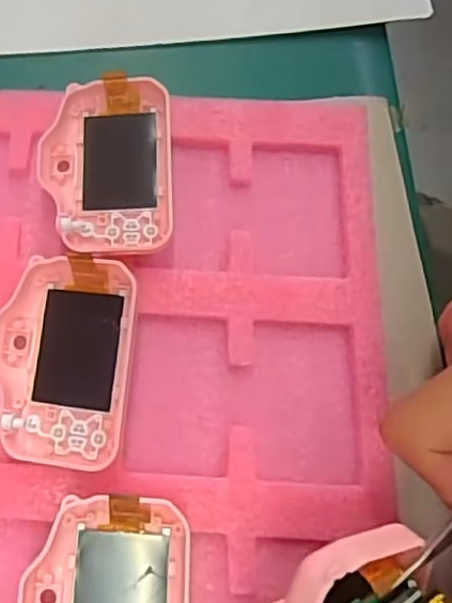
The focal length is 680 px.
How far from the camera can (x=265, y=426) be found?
301 mm

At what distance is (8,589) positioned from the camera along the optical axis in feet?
0.900

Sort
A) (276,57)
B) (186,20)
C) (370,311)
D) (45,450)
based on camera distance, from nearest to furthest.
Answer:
(45,450), (370,311), (276,57), (186,20)

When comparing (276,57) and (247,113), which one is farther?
(276,57)

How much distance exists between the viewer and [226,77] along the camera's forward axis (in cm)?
36.9

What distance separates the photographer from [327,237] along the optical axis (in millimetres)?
327

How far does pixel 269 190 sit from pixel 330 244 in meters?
0.038

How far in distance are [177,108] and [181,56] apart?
0.049 metres

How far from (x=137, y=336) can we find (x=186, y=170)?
8.5cm

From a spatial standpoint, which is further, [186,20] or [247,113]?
[186,20]

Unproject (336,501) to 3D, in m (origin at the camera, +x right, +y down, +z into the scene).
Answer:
(0.042, 0.078, 0.290)

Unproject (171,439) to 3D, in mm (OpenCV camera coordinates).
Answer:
(-24, 58, 296)

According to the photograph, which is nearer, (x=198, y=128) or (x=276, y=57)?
(x=198, y=128)

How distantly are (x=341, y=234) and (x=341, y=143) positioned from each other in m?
0.044

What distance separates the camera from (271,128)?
0.327 metres

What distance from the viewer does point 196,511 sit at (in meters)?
0.283

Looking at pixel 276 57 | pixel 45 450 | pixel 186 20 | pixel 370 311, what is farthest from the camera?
pixel 186 20

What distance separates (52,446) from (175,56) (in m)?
0.210

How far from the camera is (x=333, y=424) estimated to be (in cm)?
30.6

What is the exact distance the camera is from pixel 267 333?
12.22 inches

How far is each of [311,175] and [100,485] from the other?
173 mm

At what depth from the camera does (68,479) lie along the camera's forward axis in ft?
0.915

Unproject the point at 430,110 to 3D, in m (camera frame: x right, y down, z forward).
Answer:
(0.344, -0.332, 1.191)
